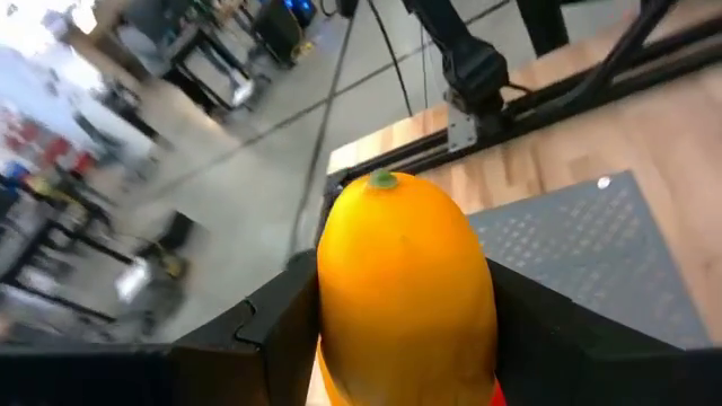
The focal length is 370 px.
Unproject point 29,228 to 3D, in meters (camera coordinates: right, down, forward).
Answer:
(-2.393, 0.153, 2.585)

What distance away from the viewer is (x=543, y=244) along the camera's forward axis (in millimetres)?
337

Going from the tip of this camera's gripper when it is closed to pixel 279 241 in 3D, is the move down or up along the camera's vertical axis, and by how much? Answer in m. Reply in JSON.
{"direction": "down", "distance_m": 0.219}

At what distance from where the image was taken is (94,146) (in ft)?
14.16

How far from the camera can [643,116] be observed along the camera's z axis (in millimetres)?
496

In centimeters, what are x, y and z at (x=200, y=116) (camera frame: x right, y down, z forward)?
(-230.5, -126.9, 510.7)

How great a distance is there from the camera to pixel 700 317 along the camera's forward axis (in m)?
0.24

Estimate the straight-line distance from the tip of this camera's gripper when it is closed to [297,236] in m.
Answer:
2.35

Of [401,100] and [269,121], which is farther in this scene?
[269,121]

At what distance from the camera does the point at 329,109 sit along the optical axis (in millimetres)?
3291

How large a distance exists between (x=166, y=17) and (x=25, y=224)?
8.693 feet

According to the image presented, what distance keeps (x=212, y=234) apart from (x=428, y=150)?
2.85 m

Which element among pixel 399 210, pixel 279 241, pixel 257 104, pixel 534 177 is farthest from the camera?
pixel 257 104

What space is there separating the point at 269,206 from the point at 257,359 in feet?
9.53

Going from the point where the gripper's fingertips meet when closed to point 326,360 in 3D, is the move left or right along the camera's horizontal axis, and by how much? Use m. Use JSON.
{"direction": "left", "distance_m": 0.020}

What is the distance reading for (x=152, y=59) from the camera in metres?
4.17

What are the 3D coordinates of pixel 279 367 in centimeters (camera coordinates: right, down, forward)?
(-1.5, 2.9, 6.6)

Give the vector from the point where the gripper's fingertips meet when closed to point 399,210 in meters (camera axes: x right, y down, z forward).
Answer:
(-0.002, -0.018, -0.024)

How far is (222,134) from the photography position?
4.65 metres

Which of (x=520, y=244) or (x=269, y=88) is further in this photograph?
(x=269, y=88)

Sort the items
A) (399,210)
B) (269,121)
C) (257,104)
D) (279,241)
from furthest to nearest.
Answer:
(257,104) → (269,121) → (279,241) → (399,210)

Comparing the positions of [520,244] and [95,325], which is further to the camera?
[95,325]

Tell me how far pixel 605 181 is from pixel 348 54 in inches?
152.18

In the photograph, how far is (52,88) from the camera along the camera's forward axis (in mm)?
3933

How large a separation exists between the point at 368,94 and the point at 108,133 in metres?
3.37

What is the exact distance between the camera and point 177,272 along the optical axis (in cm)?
307.9

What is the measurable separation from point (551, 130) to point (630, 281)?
35.7 centimetres
